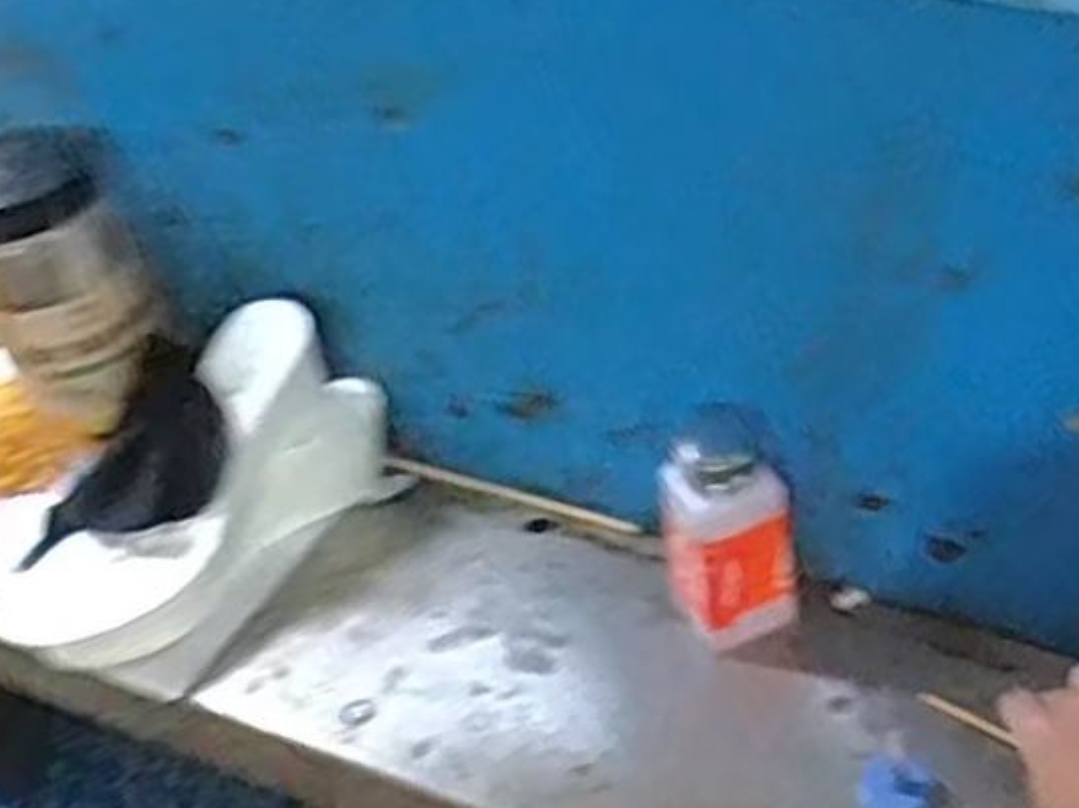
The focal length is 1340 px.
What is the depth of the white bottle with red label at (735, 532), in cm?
70.9
